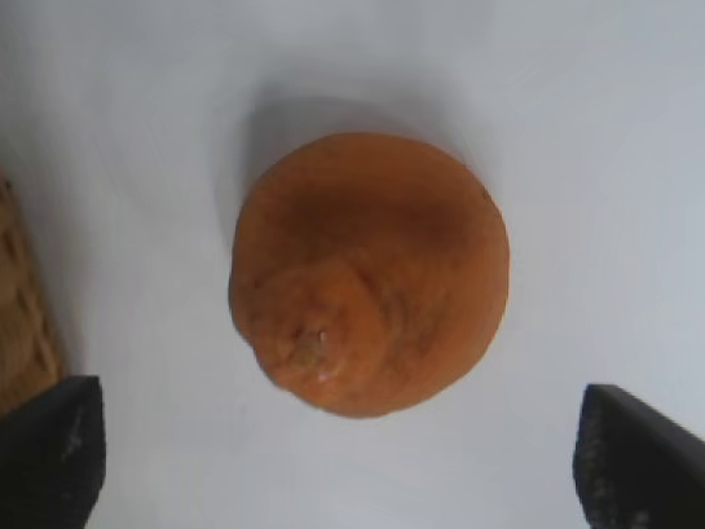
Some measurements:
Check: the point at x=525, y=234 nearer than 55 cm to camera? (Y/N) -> Y
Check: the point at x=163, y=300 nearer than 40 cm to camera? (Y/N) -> Y
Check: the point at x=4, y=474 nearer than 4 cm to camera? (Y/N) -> N
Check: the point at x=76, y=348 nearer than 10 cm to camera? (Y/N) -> N
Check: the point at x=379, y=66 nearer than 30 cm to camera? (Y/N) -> Y
